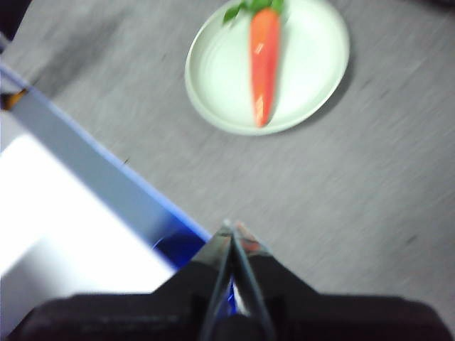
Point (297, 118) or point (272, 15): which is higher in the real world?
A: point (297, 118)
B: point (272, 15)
B
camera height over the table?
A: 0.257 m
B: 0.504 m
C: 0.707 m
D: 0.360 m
D
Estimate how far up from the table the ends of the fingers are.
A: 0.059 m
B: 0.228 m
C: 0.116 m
B
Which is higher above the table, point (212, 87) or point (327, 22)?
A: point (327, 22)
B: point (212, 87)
A
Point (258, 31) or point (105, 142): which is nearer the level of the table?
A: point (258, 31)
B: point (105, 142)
B
